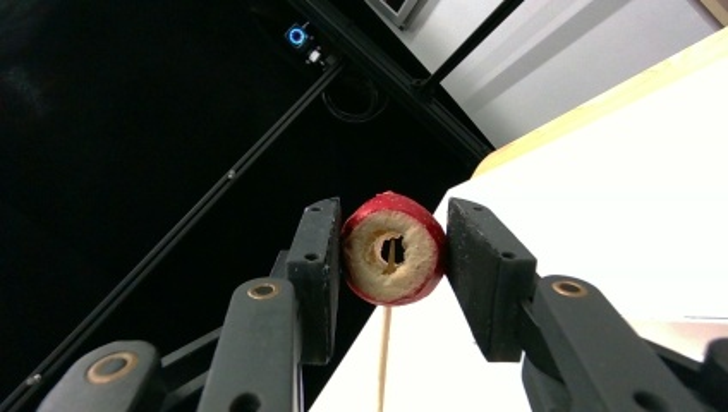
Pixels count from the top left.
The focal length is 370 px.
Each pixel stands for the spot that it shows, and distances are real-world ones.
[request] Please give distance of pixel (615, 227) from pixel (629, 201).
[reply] 0.02 m
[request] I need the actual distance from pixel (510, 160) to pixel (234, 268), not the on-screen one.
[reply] 0.97 m
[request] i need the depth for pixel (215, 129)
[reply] 1.25 m
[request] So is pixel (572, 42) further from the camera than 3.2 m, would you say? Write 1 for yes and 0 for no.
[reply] 0
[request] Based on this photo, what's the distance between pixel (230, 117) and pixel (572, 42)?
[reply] 1.24 m
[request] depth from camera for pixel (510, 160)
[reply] 0.49 m
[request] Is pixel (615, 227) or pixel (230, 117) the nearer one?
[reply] pixel (615, 227)
